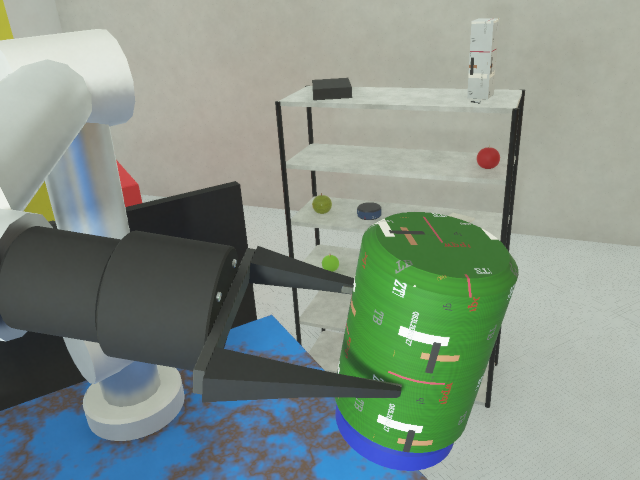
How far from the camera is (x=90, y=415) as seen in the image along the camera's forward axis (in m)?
0.70

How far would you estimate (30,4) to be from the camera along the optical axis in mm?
3557

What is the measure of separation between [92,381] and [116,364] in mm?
38

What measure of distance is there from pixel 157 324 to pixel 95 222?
35.1 cm

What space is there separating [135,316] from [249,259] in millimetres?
89

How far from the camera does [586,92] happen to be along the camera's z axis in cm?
279.3

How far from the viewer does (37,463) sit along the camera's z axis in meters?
0.68

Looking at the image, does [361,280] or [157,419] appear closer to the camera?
[361,280]

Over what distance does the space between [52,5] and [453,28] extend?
8.584 ft

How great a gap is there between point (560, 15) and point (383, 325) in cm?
289.0

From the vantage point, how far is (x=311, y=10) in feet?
10.24

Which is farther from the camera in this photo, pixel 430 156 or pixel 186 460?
pixel 430 156

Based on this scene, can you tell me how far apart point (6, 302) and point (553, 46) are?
9.706 feet

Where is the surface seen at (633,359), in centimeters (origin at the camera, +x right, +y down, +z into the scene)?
(122.0, 46.5, 219.6)

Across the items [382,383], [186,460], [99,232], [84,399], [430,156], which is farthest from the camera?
[430,156]

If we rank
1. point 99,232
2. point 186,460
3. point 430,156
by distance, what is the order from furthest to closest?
point 430,156 → point 186,460 → point 99,232

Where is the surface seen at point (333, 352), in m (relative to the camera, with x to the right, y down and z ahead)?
(0.056, 0.462, 2.320)

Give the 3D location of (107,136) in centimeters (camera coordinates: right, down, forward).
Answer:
(-21.7, -10.6, 57.6)

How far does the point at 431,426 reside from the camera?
0.29m

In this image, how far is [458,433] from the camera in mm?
308

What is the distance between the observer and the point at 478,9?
2.81 metres

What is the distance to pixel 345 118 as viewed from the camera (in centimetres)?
332.1

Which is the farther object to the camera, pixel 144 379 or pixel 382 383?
pixel 144 379
